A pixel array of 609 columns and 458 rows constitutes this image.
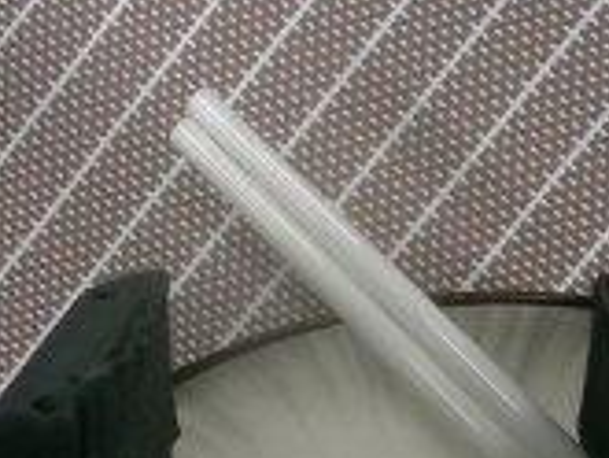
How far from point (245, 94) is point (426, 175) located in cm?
3.4

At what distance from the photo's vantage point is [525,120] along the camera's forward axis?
136 millimetres

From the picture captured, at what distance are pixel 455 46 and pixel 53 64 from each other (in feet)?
0.228

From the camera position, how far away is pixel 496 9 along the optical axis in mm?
137

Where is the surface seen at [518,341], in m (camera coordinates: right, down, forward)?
(0.030, 0.016, 0.111)

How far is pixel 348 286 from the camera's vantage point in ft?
0.321

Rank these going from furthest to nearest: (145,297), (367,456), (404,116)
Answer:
(404,116), (367,456), (145,297)

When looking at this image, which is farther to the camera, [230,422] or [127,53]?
[127,53]

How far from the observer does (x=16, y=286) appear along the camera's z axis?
0.464ft

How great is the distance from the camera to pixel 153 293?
3.56 inches

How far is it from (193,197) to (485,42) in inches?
2.20

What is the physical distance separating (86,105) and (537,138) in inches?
3.05

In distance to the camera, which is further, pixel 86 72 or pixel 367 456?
pixel 86 72

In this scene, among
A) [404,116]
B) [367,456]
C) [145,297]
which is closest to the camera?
[145,297]

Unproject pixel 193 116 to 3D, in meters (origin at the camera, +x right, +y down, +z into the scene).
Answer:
(-0.015, -0.015, 0.113)

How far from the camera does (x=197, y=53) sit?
0.460 feet

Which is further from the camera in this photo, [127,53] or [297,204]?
[127,53]

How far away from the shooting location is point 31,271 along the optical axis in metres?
0.141

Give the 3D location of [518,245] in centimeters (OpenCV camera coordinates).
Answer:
(3.6, 0.3, 13.6)

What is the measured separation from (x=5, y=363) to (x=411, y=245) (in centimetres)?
7.4

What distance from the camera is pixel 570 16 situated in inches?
5.35

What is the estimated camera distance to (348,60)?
138 mm

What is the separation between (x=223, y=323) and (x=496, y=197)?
2.02 inches
